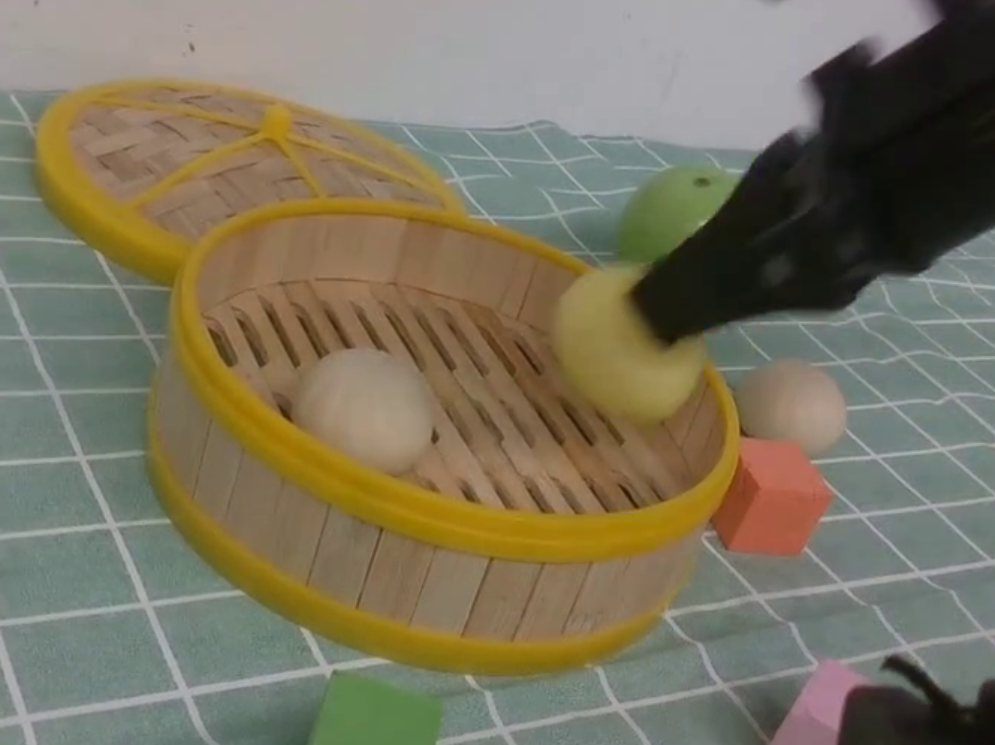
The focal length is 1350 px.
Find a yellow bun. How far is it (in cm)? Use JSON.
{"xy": [632, 374], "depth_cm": 50.8}
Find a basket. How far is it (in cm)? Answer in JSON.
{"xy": [498, 561], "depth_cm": 42.6}
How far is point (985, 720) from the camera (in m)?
0.107
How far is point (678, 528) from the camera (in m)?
0.458
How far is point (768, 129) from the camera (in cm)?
100.8
